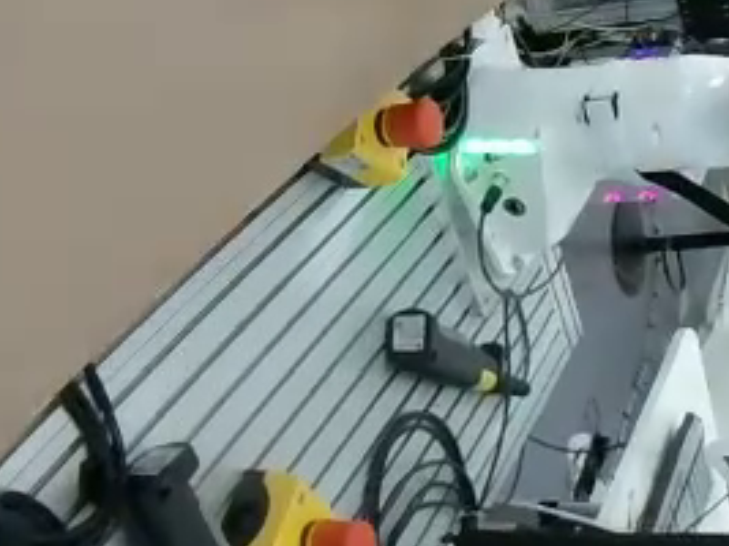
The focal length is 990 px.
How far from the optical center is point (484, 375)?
3.128 feet

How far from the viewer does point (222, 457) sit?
696mm

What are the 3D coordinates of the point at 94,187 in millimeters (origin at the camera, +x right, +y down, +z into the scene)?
(-122, -38, 433)

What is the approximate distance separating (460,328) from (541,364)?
189mm

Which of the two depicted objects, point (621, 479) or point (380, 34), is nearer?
point (380, 34)

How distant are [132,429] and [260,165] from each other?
211 millimetres

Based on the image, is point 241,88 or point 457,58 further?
point 457,58

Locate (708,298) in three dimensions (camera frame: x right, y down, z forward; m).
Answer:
(1.475, 0.109, 4.081)

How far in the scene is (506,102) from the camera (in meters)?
0.94

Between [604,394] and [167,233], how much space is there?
10.219ft

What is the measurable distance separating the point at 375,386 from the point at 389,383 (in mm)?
19

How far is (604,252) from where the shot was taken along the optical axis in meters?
3.46

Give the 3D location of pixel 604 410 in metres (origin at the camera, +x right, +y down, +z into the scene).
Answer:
(0.841, 0.489, 3.398)

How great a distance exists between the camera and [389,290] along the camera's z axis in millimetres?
877

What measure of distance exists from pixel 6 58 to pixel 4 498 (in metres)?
0.25

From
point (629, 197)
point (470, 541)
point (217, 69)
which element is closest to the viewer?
point (217, 69)

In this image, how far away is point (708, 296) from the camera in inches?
160.67

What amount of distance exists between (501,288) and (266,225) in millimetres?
353

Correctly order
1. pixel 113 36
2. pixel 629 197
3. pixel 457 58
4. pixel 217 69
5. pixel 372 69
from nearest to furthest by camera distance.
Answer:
pixel 113 36
pixel 217 69
pixel 372 69
pixel 457 58
pixel 629 197

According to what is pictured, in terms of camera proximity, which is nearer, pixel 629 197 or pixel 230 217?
pixel 230 217

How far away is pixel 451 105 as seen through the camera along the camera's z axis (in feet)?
3.00

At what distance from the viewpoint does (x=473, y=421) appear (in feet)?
3.25

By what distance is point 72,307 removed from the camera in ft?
1.38
